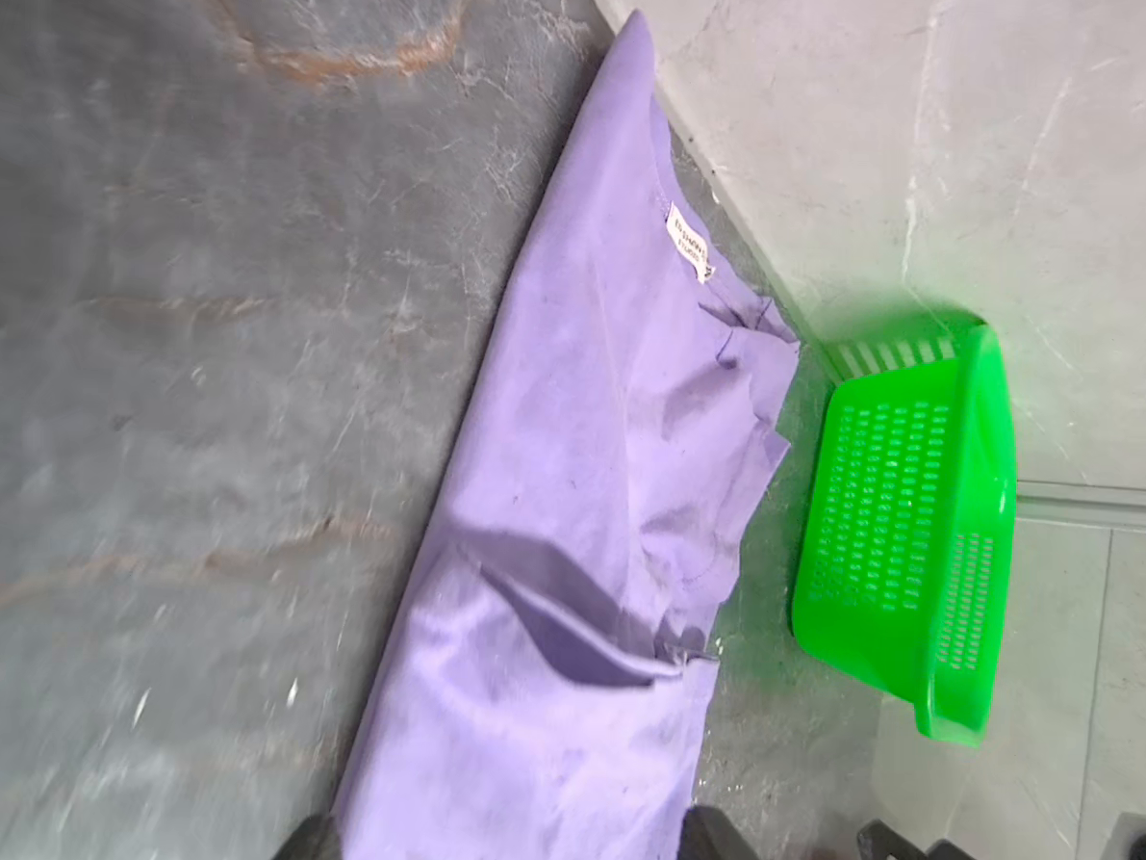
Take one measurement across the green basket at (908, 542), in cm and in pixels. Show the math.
True size ~ 24.7 cm
Opposite edges: (887, 692), (938, 322)
Size in pixels = sqrt((938 - 887)**2 + (692 - 322)**2) = 373 px
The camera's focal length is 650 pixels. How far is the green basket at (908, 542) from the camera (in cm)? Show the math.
Depth = focal length * true size / size in pixels = 650 * 24.7 / 373 = 43.0 cm
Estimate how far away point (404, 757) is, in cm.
20.7
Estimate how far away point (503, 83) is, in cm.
22.5
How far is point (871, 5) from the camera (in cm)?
26.8
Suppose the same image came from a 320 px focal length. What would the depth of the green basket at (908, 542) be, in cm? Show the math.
Depth = focal length * true size / size in pixels = 320 * 24.7 / 373 = 21.2 cm
